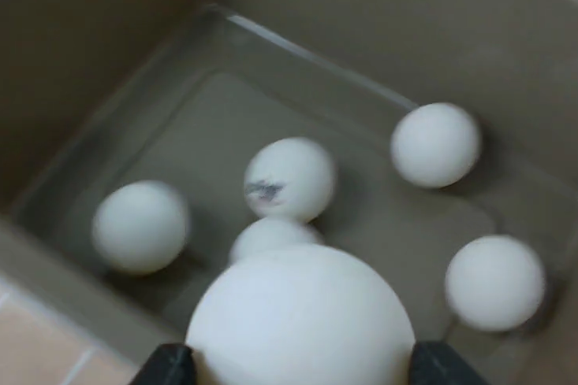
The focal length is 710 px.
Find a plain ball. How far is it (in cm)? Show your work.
Location: (140, 219)
Edges: (104, 258), (180, 196)
Apparent span = sqrt((180 - 104)**2 + (258 - 196)**2) = 98 px
Actual span ~ 4.2 cm
Depth = focal length * actual span / apparent span = 710 * 4.2 / 98 = 30.4 cm
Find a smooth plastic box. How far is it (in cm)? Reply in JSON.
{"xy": [165, 39], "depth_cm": 39.3}
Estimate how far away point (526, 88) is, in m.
0.335
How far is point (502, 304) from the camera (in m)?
0.292
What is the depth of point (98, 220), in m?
0.302
